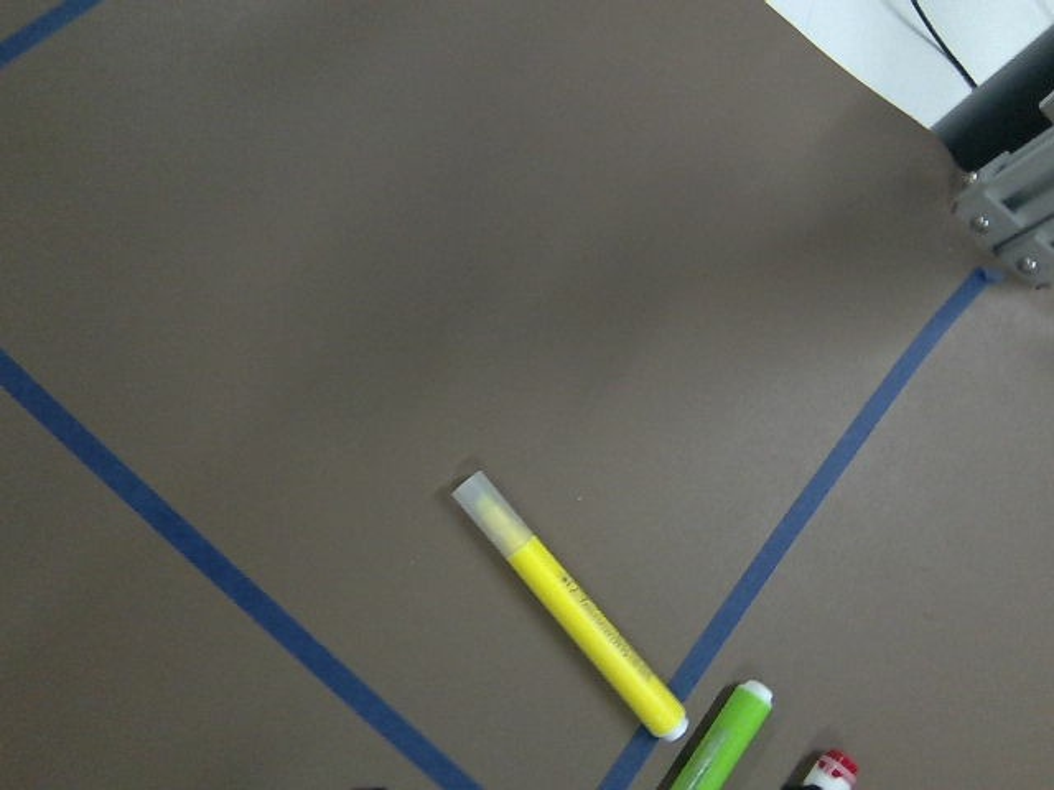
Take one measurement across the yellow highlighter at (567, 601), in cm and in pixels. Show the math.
Physical span ≈ 13.8 cm
Edge pixels: (466, 480), (680, 736)
Span in pixels = √((680 - 466)² + (736 - 480)²) = 334 px
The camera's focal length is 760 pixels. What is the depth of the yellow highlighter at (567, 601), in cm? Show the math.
Distance from the camera = focal length · physical span / span in pixels = 760 · 13.8 / 334 = 31.4 cm
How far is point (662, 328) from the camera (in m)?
0.361
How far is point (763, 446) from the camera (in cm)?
35.5
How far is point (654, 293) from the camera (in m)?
0.364
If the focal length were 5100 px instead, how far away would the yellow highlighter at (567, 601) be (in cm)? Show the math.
Distance from the camera = focal length · physical span / span in pixels = 5100 · 13.8 / 334 = 210.7 cm
